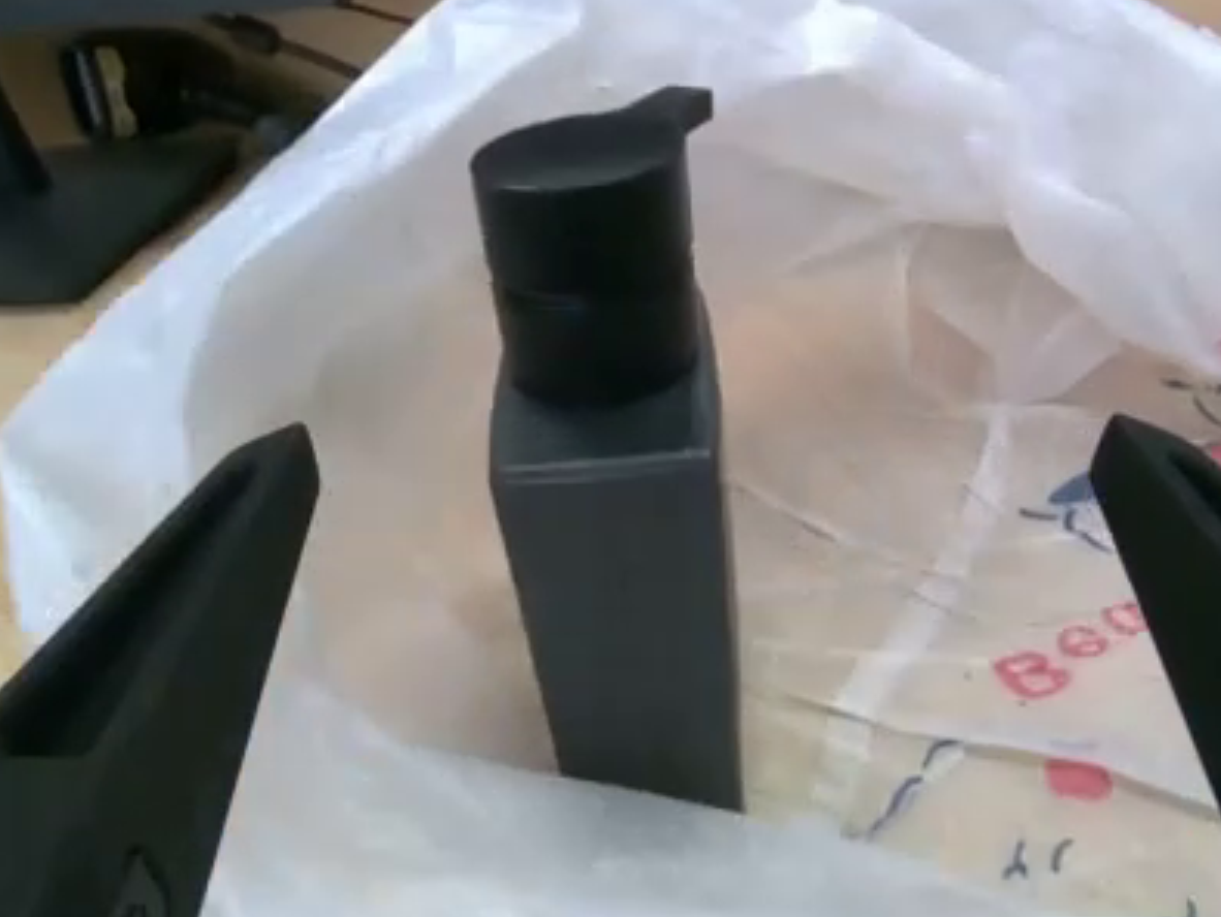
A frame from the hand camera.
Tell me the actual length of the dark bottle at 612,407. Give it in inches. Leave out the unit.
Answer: 4.5
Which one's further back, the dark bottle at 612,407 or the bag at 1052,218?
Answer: bag
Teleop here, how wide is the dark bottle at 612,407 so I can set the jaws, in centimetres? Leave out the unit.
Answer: 3.3
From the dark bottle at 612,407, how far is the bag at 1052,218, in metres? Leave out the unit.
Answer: 0.180
